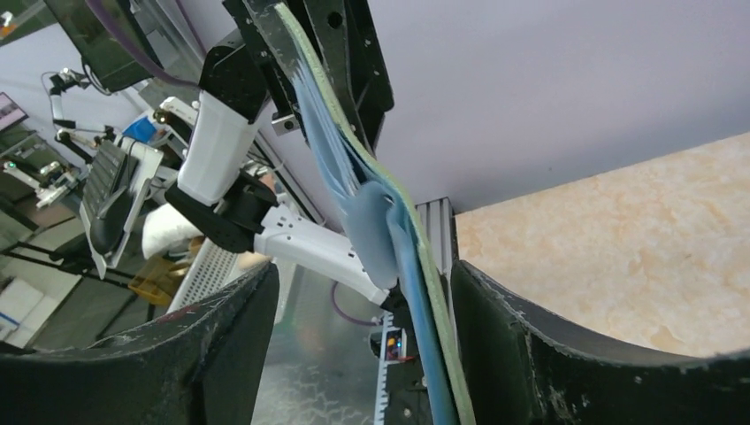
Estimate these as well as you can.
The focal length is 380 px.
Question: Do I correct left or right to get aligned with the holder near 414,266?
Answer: It's right for the holder near 414,266.

